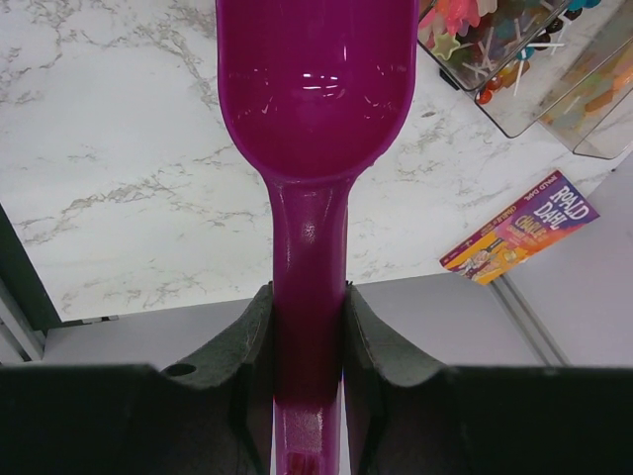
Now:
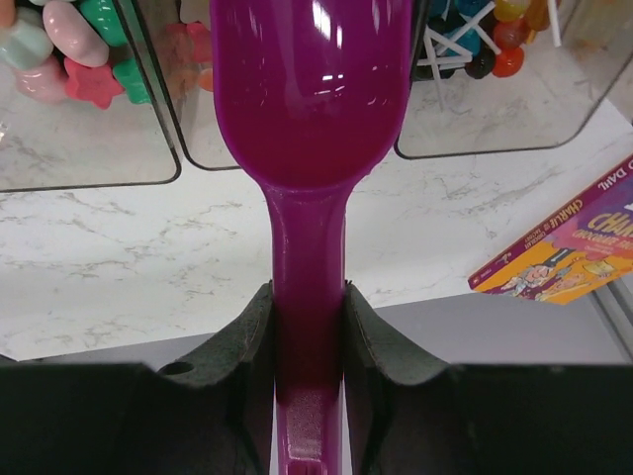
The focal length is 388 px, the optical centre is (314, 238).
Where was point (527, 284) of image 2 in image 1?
[472, 265]
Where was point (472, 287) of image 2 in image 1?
[443, 265]
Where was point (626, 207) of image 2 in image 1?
[534, 212]
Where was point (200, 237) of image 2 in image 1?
hidden
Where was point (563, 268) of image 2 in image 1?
[493, 254]
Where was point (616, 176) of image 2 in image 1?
[534, 193]
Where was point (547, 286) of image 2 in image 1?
[481, 268]
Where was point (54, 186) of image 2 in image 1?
hidden
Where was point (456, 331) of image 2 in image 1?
[418, 305]
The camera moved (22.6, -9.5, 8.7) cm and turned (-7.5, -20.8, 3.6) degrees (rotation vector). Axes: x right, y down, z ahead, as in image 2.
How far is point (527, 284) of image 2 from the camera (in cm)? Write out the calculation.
Same point in image 1: (472, 265)
Lens distortion: small
With the camera's turn undone = (472, 265) rotated by (7.5, 20.8, -3.6) degrees = (676, 196)
Shift in x = 676 − 527 = 149 px
Pixels from centre = 676 − 314 = 362 px
Depth = (focal length × move right − pixels from centre × move ahead) ÷ shift = (388 × 22.6 − 362 × 8.7) ÷ 149 = (8768.8 − 3149.4) ÷ 149 = 5619.4 ÷ 149 = 37.7 cm
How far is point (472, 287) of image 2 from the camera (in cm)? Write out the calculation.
Same point in image 1: (443, 265)
Lens distortion: small
With the camera's turn undone = (443, 265) rotated by (7.5, 20.8, -3.6) degrees = (631, 199)
Shift in x = 631 − 472 = 159 px
Pixels from centre = 631 − 314 = 317 px
Depth = (focal length × move right − pixels from centre × move ahead) ÷ shift = (388 × 22.6 − 317 × 8.7) ÷ 159 = (8768.8 − 2757.9) ÷ 159 = 6010.9 ÷ 159 = 37.8 cm
